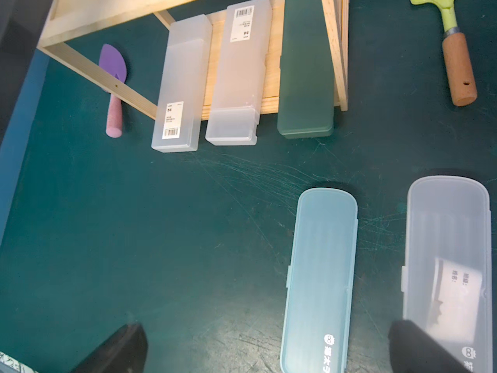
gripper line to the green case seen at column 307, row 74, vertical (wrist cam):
up 65 mm
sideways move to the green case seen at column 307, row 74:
right 56 mm
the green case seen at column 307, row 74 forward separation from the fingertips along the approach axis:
305 mm
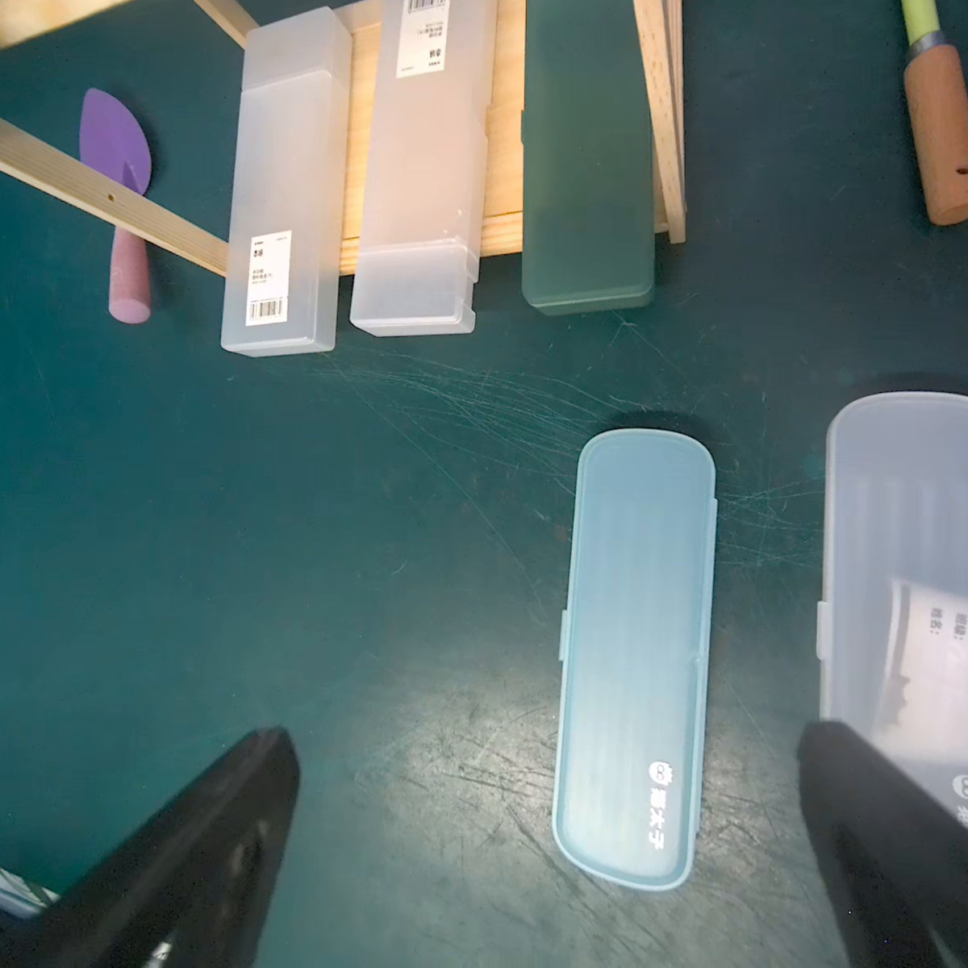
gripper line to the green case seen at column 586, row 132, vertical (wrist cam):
up 105 mm
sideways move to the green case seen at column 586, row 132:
right 25 mm
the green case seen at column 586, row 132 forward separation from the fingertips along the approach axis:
270 mm
